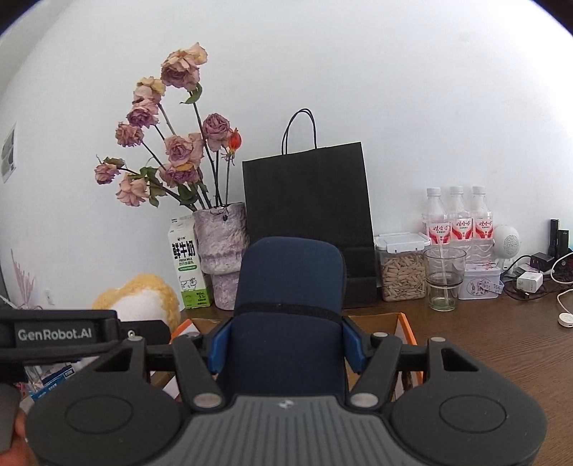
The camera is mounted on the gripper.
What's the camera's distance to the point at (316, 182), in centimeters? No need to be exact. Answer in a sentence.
The camera sees the point at (316, 182) at a depth of 50 centimeters.

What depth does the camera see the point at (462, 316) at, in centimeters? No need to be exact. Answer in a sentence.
The distance from the camera to the point at (462, 316) is 41 centimeters.

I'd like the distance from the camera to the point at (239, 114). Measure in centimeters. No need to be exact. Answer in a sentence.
Measured from the camera, the point at (239, 114) is 60 centimeters away.

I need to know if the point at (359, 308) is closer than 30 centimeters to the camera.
no

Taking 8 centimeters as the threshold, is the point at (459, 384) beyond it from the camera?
no

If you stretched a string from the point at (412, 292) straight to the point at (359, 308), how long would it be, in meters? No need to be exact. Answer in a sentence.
Measured in 3D, the distance from the point at (412, 292) to the point at (359, 308) is 0.12 meters.

